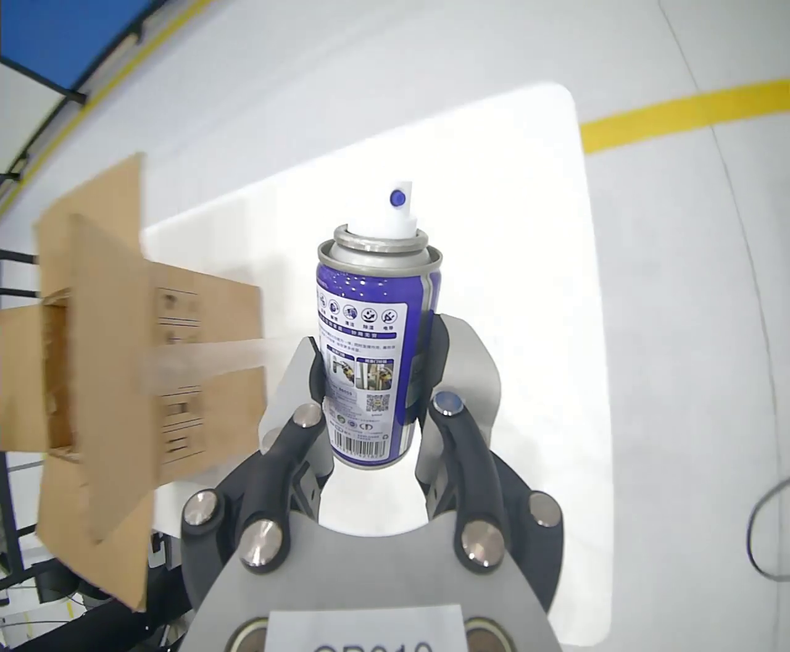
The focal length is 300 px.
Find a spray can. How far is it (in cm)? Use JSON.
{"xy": [377, 277], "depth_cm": 8.8}
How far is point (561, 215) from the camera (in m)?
0.301
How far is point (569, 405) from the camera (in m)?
0.292
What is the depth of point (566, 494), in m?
0.290
